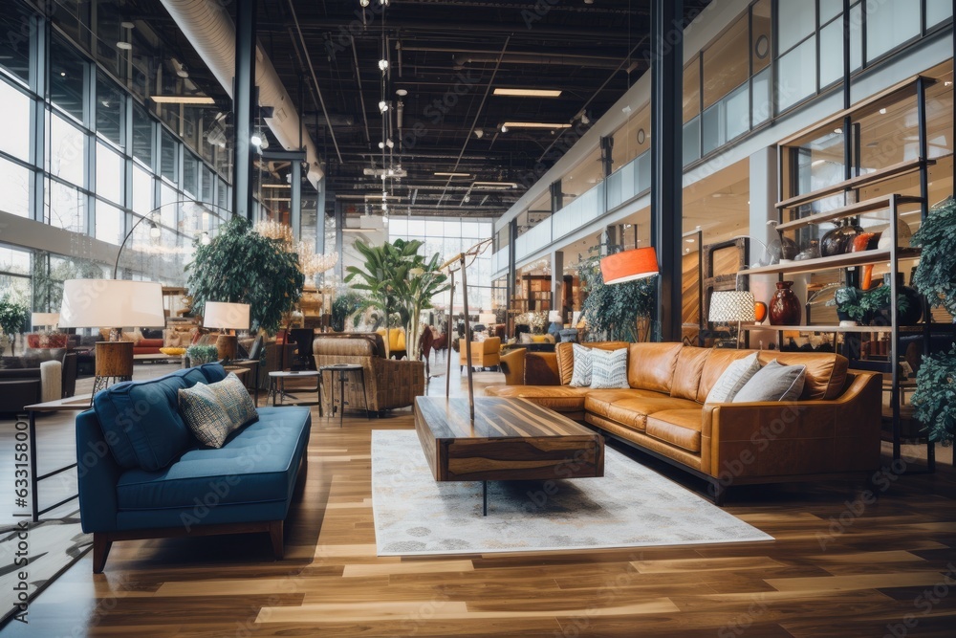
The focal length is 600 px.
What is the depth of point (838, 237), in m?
4.582
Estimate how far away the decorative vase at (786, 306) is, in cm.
496.9
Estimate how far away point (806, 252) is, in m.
4.734
